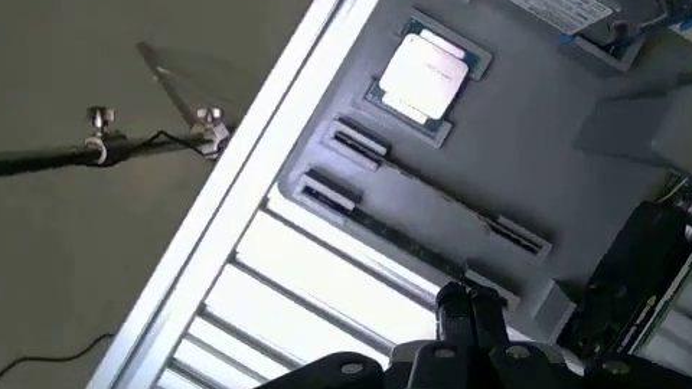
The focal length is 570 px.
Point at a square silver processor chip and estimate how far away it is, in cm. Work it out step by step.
Location: (423, 79)
Edges: (402, 115), (444, 41)
Apparent size = √((444 - 402)² + (115 - 41)²) = 85 px
Physical size ≈ 4.9 cm
Distance = focal length · physical size / apparent size = 570 · 4.9 / 85 = 32.9 cm
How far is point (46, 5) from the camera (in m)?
1.204
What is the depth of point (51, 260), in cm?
124.2
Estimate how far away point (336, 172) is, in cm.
34.3
